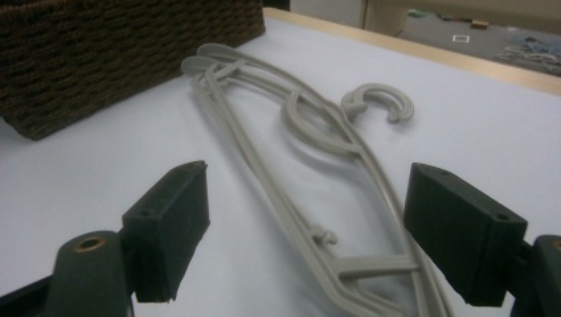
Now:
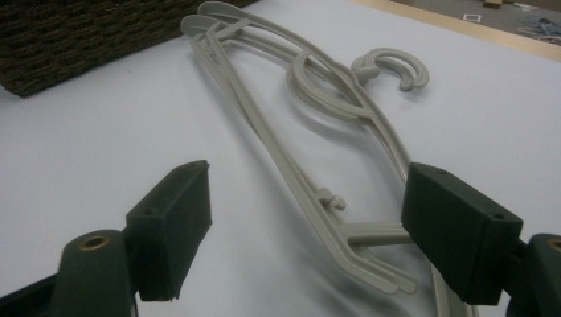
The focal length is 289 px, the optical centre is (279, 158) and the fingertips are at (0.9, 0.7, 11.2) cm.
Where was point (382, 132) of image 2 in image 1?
[370, 166]
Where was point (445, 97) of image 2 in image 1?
[430, 128]
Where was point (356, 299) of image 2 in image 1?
out of view
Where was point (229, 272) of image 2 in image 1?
[229, 306]
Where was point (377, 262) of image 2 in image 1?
[367, 295]
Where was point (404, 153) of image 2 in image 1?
[391, 189]
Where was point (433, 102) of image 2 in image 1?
[419, 133]
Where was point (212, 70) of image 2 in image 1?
[210, 108]
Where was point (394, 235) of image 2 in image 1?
[386, 268]
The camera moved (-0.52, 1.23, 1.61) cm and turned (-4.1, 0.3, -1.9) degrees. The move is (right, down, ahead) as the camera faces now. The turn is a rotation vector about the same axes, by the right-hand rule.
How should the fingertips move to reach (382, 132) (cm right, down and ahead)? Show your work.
Same point in image 1: (370, 166)
Lens distortion: small
With the camera's turn undone = (370, 166) rotated by (4.1, -0.3, 1.9) degrees = (368, 148)
Parallax in y = 148 - 132 = 16 px
Pixels from centre = 148 - 158 = -10 px
Depth = (focal length · move down - pixels from centre · move ahead) / parallax = (289 · 1.23 - (-10) · 1.61) / 16 = (355.47 - (-16.1)) / 16 = 371.57 / 16 = 23.2 cm
Right of the camera = (x - centre x) · depth / focal length = (382 - 279) · 23.2 / 289 = 8.3 cm
Down from the camera = (y - centre y) · depth / focal length = (132 - 158) · 23.2 / 289 = -2.1 cm
Offset = (right, down, depth) - fingertips = (8.3, -2.1, 23.2) - (0.9, 0.7, 11.2) = (7.4, -2.8, 12.0) cm
Would closing now pinch that exact spot? no
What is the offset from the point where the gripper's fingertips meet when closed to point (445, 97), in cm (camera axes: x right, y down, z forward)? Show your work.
Same point in image 1: (430, 128)
Lens distortion: small
With the camera's turn undone = (430, 128) rotated by (4.1, -0.3, 1.9) degrees = (431, 112)
Parallax in y = 112 - 97 = 15 px
Pixels from centre = 112 - 158 = -46 px
Depth = (focal length · move down - pixels from centre · move ahead) / parallax = (289 · 1.23 - (-46) · 1.61) / 15 = (355.47 - (-74.06)) / 15 = 429.53 / 15 = 28.6 cm
Right of the camera ≈ 16.5 cm
Down from the camera ≈ -6.2 cm
Offset = (right, down, depth) - fingertips = (16.5, -6.2, 28.6) - (0.9, 0.7, 11.2) = (15.6, -6.9, 17.4) cm
Would closing now pinch that exact spot? no
